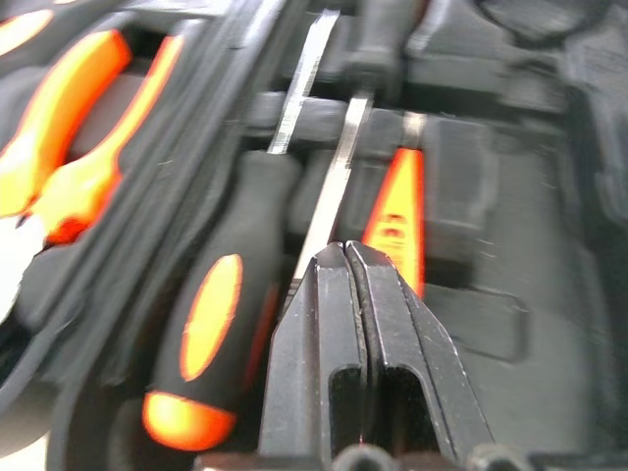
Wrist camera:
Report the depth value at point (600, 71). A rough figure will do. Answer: Looks like 13 centimetres.
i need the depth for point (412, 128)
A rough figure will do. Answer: Approximately 13 centimetres.
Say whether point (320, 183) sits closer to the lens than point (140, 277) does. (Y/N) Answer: N
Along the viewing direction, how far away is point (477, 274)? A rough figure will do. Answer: That's 11 centimetres.
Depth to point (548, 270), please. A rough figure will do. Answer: Close to 11 centimetres.
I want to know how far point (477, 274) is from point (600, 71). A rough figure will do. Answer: Best guess: 9 centimetres.
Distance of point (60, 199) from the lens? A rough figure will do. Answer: It's roughly 11 centimetres from the lens.
